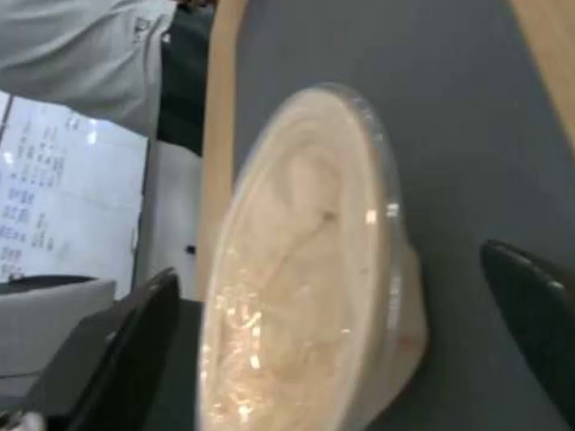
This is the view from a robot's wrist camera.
The depth of the spot at <8, 120> is 3.134 metres.
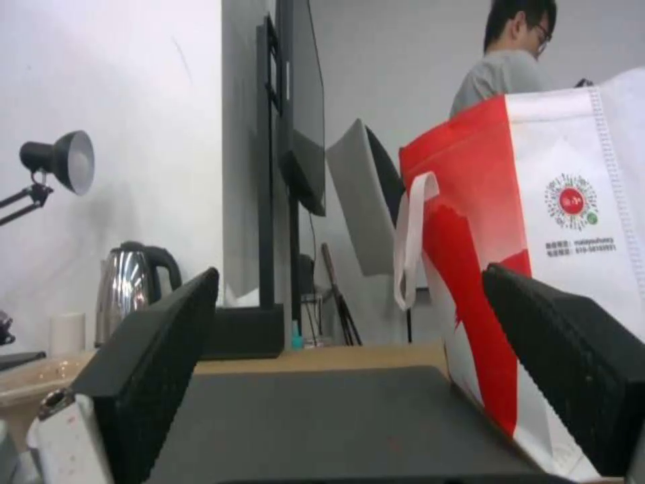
The depth of the takeout bag seen at <537, 234> is 0.344 metres.
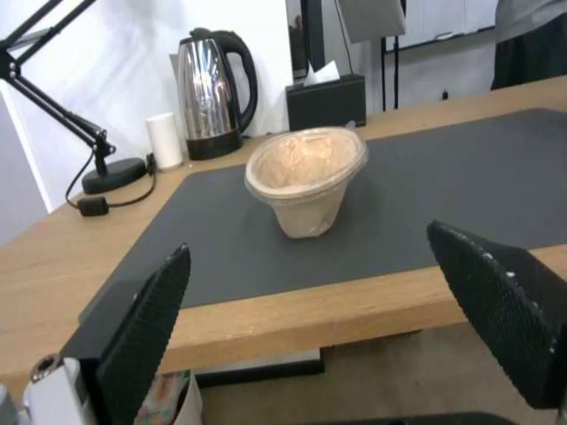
The depth of the spot at <390, 344> is 1.319 metres.
